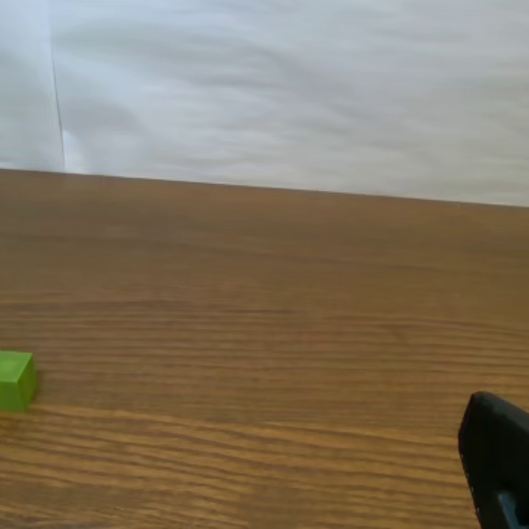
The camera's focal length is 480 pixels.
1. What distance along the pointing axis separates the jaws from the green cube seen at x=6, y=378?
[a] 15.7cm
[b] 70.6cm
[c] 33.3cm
[a] 15.7cm
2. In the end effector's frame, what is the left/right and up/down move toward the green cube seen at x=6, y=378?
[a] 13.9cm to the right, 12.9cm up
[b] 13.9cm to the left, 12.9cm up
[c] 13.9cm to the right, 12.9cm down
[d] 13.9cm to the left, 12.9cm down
[d] 13.9cm to the left, 12.9cm down
